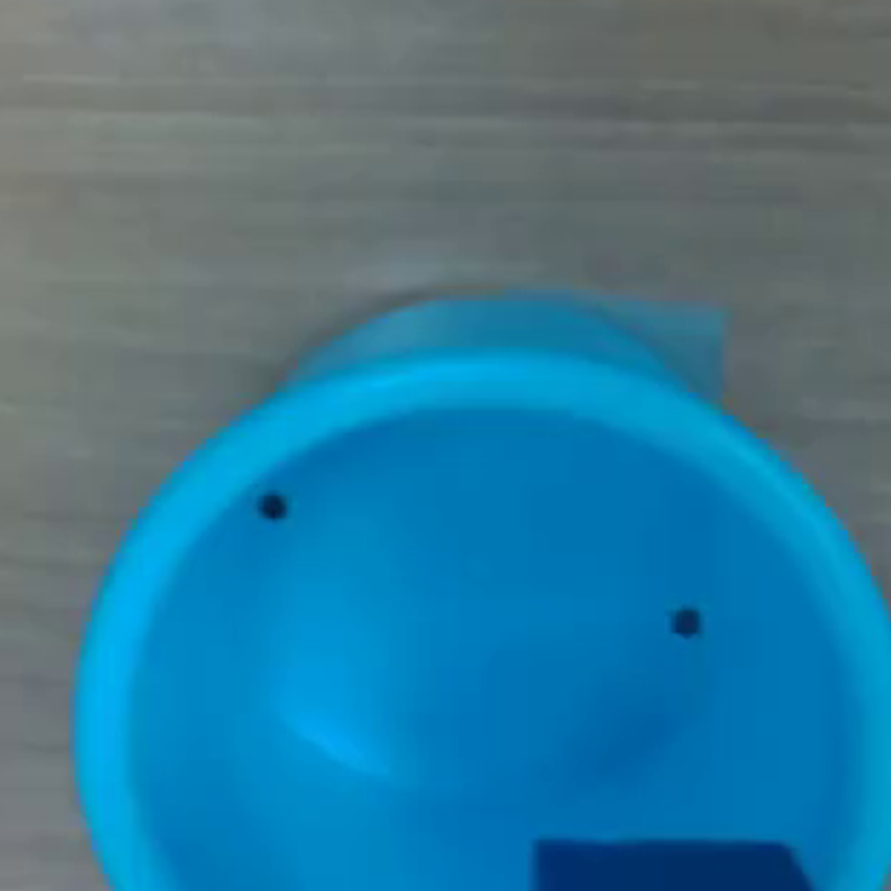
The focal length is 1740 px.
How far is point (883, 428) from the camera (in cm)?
27.0
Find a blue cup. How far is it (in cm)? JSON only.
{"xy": [479, 597], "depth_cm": 27.5}
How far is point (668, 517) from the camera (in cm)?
26.7
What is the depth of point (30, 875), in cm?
30.2
